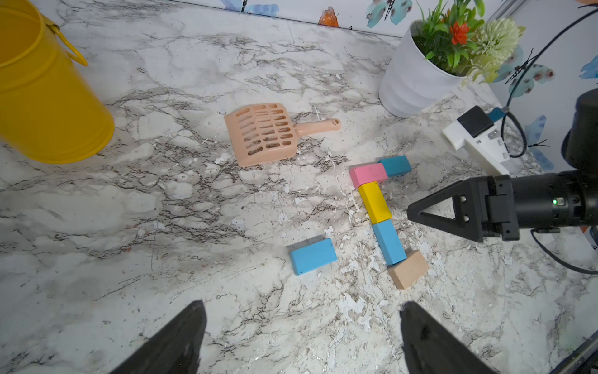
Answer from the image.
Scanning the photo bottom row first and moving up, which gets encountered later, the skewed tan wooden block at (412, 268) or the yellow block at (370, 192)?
the yellow block
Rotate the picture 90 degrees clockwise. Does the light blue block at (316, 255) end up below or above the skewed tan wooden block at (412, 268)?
above
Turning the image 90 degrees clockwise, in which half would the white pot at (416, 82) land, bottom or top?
bottom
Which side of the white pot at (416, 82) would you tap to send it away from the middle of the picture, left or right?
left
